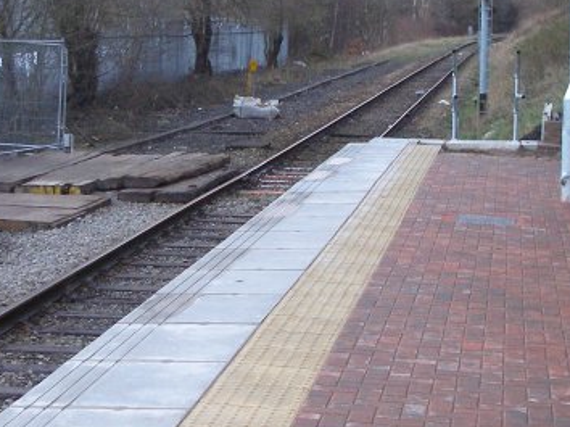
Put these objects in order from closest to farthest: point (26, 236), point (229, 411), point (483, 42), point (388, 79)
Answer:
point (229, 411), point (26, 236), point (483, 42), point (388, 79)

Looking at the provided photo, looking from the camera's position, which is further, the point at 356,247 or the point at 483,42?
the point at 483,42

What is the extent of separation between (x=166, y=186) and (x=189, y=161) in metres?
1.99

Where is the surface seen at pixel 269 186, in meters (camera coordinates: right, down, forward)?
(-0.22, -0.40, 18.29)

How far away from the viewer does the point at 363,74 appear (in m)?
55.8

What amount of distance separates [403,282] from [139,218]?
5442 mm

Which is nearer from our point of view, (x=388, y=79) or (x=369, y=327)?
(x=369, y=327)

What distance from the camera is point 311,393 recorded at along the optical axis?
726cm

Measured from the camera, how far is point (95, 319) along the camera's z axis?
32.9ft

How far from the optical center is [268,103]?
32095 millimetres

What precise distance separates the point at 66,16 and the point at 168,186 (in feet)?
44.0

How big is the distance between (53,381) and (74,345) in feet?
5.29

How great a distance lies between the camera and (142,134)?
92.3ft

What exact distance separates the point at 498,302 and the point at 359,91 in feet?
112

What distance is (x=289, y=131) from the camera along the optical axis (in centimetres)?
2757

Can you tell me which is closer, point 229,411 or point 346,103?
point 229,411

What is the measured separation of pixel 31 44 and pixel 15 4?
880 centimetres

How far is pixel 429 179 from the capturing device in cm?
1729

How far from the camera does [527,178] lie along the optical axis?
57.5ft

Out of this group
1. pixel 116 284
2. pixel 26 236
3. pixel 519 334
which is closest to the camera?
pixel 519 334

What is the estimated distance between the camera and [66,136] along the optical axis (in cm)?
2138

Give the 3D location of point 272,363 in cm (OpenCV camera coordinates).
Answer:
(-8, 93, 794)

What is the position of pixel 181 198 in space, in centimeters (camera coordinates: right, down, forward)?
(-136, -19, 1650)
